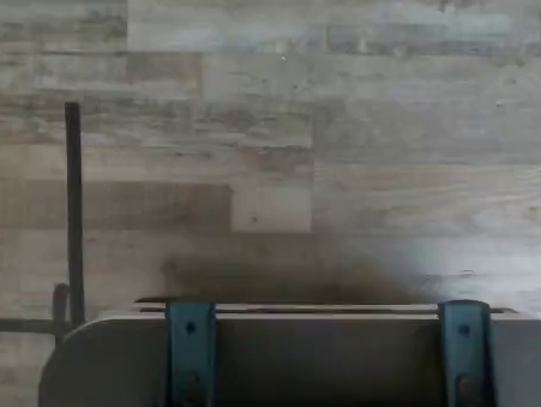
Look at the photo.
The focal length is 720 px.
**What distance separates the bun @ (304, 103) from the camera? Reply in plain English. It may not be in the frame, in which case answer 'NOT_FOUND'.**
NOT_FOUND

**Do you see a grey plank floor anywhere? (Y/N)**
Y

